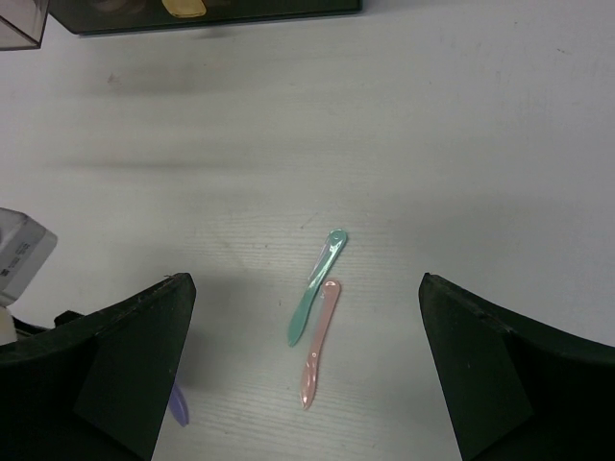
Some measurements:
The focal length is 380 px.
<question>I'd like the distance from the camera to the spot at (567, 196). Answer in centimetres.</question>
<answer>Approx. 29.4 cm.</answer>
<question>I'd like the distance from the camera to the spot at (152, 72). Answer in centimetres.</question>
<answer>Approx. 39.9 cm.</answer>
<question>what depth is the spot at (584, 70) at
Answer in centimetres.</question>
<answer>Approx. 31.0 cm.</answer>
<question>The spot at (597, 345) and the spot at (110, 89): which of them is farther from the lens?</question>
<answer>The spot at (110, 89).</answer>
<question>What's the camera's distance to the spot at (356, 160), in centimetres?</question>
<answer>Approx. 33.4 cm.</answer>
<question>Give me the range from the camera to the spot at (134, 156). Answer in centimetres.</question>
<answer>Approx. 38.3 cm.</answer>
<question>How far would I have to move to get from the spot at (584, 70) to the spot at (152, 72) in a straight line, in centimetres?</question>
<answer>Approx. 40.5 cm.</answer>
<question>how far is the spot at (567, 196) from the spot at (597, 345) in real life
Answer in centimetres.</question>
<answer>Approx. 26.6 cm.</answer>
